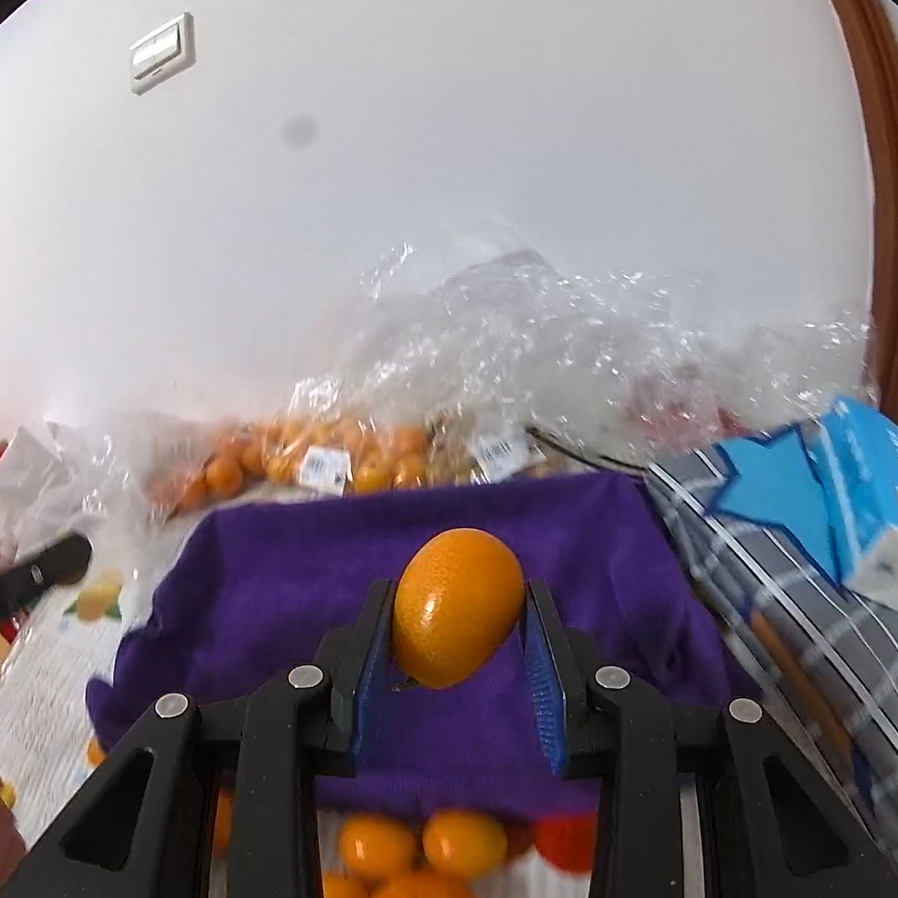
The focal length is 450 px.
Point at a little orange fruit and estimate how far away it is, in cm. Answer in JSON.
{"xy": [460, 592], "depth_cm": 10.6}
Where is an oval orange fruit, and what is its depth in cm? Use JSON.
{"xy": [375, 845], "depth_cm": 13.6}
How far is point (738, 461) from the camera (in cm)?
27.2
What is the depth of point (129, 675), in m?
0.200
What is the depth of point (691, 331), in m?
0.364
